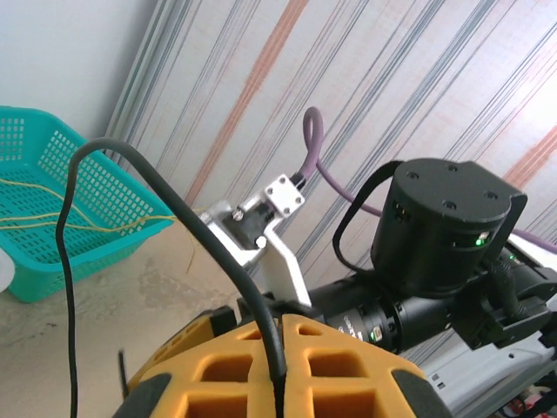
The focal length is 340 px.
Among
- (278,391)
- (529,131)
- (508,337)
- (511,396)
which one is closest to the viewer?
(278,391)

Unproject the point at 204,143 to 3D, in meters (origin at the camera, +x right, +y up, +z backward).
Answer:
(-0.164, 0.149, -0.795)

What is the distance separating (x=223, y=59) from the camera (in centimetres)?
73.8

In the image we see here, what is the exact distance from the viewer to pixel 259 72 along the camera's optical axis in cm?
71.9

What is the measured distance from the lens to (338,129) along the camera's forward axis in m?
0.690

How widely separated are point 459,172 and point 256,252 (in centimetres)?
12.1

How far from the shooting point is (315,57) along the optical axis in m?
0.676

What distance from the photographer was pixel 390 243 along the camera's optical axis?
18.5 cm

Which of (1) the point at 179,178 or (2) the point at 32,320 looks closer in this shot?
(2) the point at 32,320

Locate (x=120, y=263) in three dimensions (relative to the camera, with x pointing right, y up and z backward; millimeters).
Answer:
(-265, -97, -580)

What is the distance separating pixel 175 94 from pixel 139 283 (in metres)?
0.452

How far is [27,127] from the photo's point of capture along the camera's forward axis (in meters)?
0.616

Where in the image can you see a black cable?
(175,205)

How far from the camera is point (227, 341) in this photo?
0.250 ft

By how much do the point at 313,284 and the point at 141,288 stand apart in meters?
0.379

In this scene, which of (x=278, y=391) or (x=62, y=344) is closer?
(x=278, y=391)

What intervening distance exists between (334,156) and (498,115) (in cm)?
29.9

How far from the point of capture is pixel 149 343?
48.6 cm
